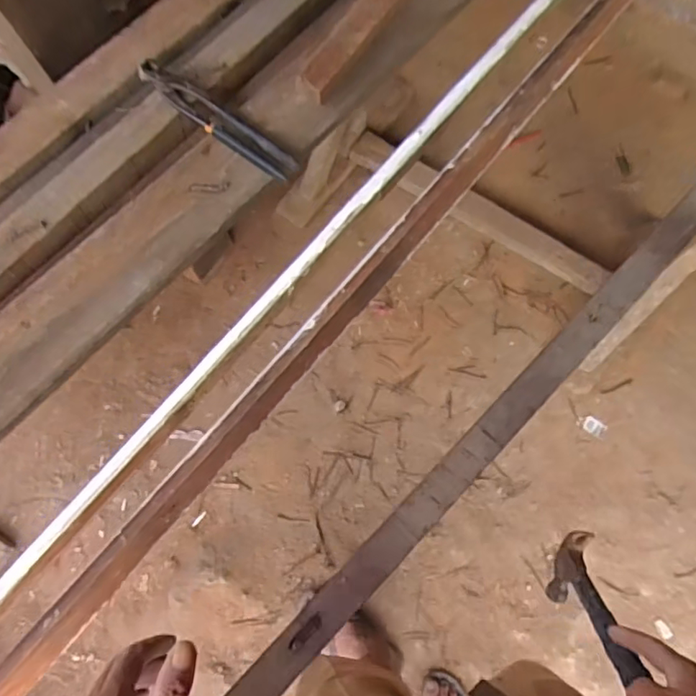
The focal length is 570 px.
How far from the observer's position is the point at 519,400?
0.59 m

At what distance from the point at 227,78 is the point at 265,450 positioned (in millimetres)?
873

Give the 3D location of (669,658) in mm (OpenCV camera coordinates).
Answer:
(273, 264, 480)

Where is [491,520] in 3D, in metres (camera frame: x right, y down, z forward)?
(0.330, 0.396, 1.301)

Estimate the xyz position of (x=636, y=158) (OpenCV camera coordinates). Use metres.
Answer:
(0.850, -0.558, 1.666)

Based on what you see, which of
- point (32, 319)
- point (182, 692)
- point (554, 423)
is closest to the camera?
point (182, 692)

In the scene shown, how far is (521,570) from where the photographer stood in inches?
50.33

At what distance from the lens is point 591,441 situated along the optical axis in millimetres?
1385

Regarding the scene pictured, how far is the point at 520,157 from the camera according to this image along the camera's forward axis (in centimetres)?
160.6

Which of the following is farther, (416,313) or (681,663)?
(416,313)

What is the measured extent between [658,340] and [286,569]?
1083mm

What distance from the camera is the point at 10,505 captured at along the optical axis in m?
1.30

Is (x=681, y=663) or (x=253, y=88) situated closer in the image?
(x=681, y=663)

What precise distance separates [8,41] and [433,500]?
0.85 m

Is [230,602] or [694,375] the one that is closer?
[230,602]

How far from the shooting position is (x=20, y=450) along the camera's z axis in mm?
1366

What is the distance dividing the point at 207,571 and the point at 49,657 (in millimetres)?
744

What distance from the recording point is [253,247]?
5.018ft

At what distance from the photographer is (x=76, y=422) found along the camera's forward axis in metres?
1.38

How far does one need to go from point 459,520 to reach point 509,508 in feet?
0.42

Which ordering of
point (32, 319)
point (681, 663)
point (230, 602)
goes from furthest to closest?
point (230, 602)
point (32, 319)
point (681, 663)

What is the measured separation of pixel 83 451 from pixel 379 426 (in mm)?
717

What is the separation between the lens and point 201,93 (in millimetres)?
667
